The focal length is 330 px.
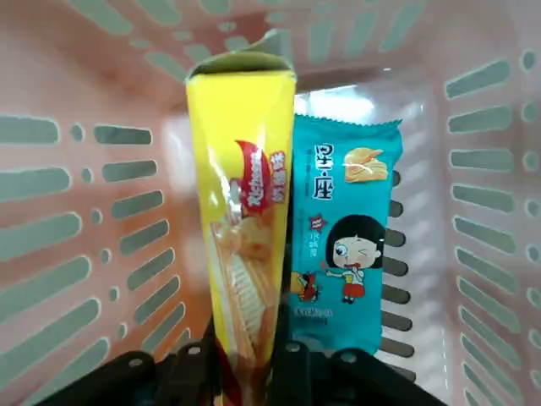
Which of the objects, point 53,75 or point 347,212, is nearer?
point 53,75

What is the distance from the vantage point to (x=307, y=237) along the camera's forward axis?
0.161 m

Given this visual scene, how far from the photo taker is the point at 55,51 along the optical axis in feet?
0.344

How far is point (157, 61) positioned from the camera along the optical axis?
0.138 meters

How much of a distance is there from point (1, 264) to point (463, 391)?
0.229m

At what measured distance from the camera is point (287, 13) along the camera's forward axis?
0.366 ft

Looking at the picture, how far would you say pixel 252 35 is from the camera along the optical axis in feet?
0.407

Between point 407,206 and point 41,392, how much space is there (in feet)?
0.604

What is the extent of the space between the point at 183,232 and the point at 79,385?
0.362 feet

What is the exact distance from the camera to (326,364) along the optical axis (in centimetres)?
10.7

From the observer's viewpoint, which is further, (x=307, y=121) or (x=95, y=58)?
(x=307, y=121)

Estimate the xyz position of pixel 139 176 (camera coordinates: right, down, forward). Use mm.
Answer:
(-67, -14, 165)

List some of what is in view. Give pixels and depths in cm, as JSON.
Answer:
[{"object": "slim teal-blue packet", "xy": [345, 253], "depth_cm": 16.0}]

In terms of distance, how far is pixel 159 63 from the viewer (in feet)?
0.459

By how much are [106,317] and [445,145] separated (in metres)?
0.178

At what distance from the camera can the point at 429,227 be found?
0.189 m

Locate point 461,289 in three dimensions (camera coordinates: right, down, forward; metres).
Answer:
(0.102, 0.046, 0.175)

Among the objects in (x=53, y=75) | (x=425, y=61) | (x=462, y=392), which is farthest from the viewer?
(x=462, y=392)
